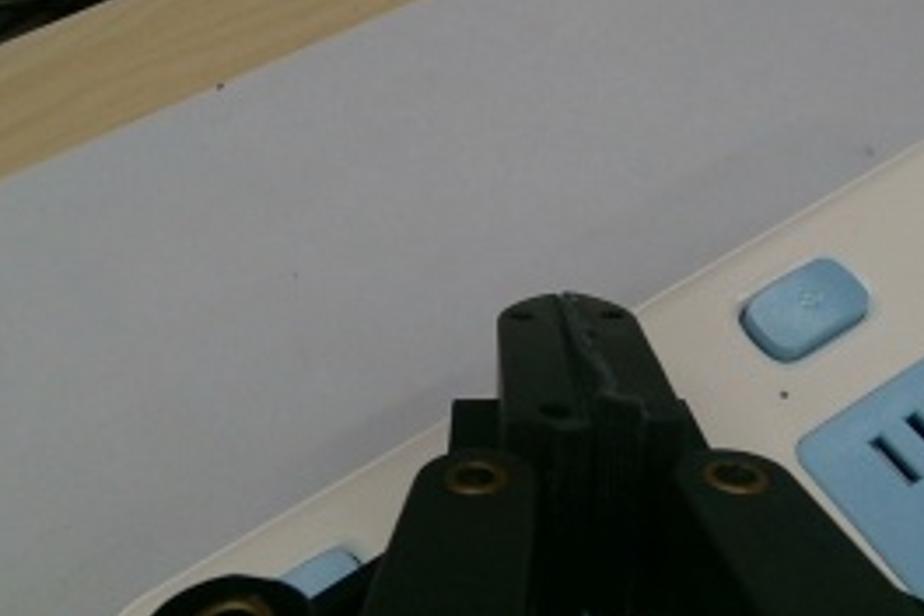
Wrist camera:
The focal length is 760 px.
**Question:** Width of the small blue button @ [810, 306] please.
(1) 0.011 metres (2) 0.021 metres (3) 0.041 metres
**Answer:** 1

